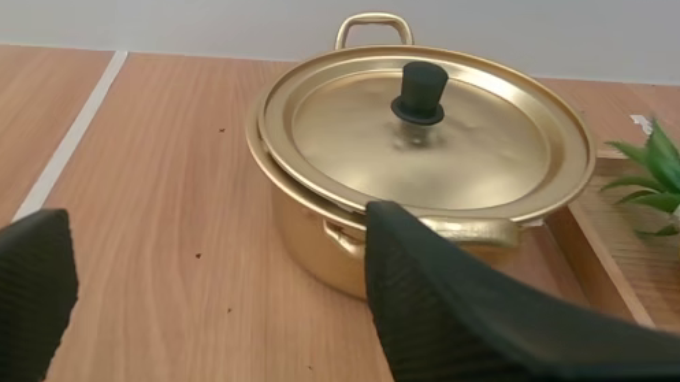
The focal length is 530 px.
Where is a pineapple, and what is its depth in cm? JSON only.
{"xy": [675, 188], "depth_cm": 29.3}
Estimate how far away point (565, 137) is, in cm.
27.1
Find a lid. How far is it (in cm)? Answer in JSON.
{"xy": [443, 133], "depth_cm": 27.2}
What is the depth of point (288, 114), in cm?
29.4
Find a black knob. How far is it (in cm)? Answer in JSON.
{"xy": [416, 106], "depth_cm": 27.5}
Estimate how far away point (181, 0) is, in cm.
46.9
